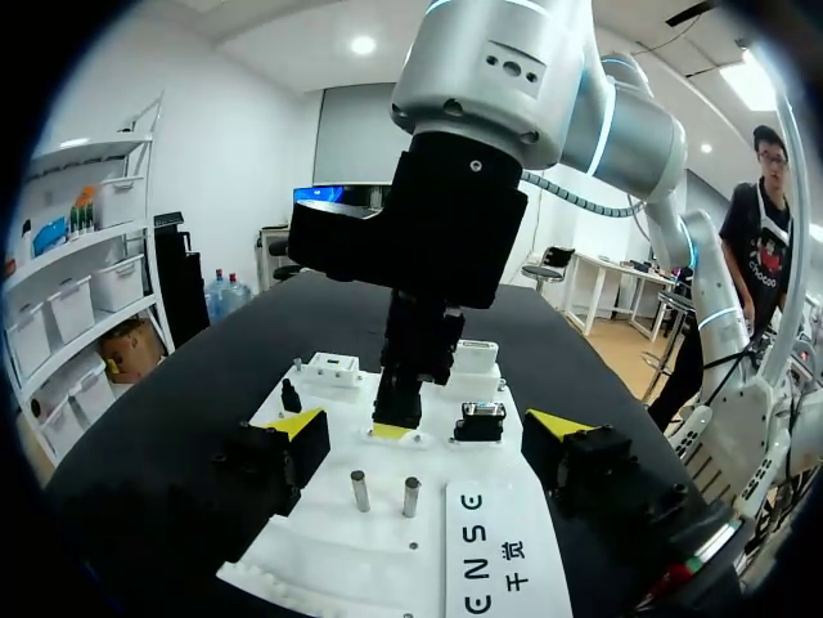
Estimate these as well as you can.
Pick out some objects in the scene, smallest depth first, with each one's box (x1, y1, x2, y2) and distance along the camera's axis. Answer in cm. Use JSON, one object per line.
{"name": "metal pin", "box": [402, 476, 421, 519], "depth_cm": 12.5}
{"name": "metal pin", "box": [351, 470, 370, 512], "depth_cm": 12.5}
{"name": "black connector", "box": [282, 379, 302, 413], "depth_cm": 20.1}
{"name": "white plastic block", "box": [301, 353, 359, 388], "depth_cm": 26.5}
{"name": "white plastic block", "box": [444, 364, 502, 403], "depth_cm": 26.6}
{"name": "black office chair", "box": [521, 247, 575, 294], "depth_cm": 183.6}
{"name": "black office chair", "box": [269, 238, 302, 282], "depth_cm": 192.9}
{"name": "white desk", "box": [562, 252, 674, 341], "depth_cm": 193.1}
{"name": "computer monitor", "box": [293, 185, 343, 203], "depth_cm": 260.3}

